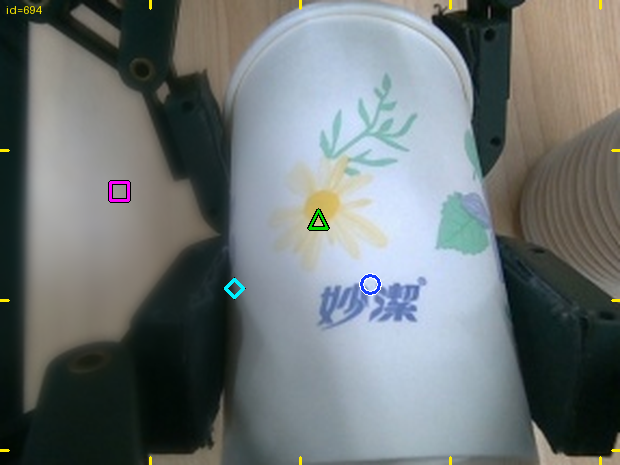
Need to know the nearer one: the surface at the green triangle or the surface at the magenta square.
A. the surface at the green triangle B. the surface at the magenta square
A. the surface at the green triangle
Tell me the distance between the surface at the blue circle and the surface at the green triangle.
1.3 cm
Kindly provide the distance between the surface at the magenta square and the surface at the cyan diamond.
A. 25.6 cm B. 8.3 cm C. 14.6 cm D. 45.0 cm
C. 14.6 cm
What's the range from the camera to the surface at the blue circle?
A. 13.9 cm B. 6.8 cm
B. 6.8 cm
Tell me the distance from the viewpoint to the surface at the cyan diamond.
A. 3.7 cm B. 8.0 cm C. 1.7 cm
B. 8.0 cm
